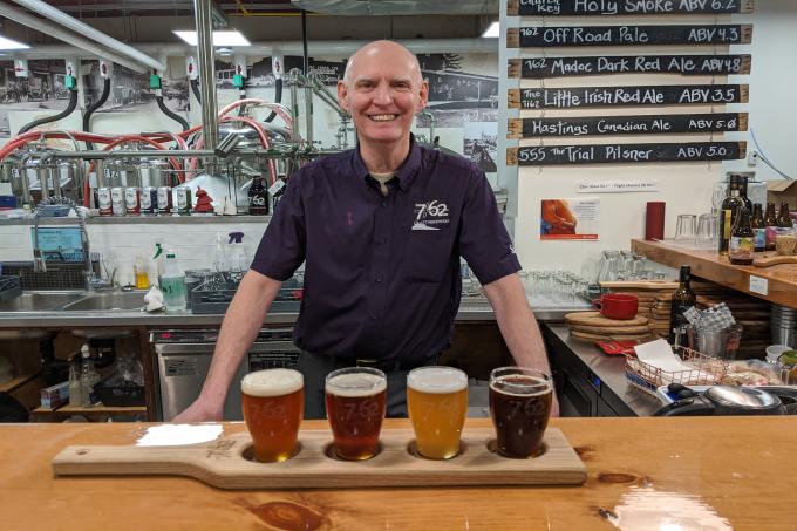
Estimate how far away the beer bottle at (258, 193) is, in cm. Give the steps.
Edges: (257, 175), (258, 215)
True span ≈ 25.2 cm
Apparent span = √((258 - 257)² + (215 - 175)²) = 40 px
Focal length ≈ 590 px
Depth = focal length · true span / apparent span = 590 · 25.2 / 40 = 371.7 cm
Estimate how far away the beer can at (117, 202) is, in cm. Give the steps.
Edges: (116, 187), (119, 215)
True span ≈ 18.5 cm
Apparent span = √((119 - 116)² + (215 - 187)²) = 28 px
Depth = focal length · true span / apparent span = 590 · 18.5 / 28 = 389.8 cm
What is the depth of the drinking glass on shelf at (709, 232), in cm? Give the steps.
Edges: (709, 212), (706, 246)
True span ≈ 19.5 cm
Apparent span = √((709 - 706)² + (246 - 212)²) = 34 px
Depth = focal length · true span / apparent span = 590 · 19.5 / 34 = 338.4 cm
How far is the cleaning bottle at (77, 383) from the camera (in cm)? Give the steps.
Edges: (74, 359), (75, 407)
True span ≈ 27.5 cm
Apparent span = √((75 - 74)² + (407 - 359)²) = 48 px
Depth = focal length · true span / apparent span = 590 · 27.5 / 48 = 338.0 cm
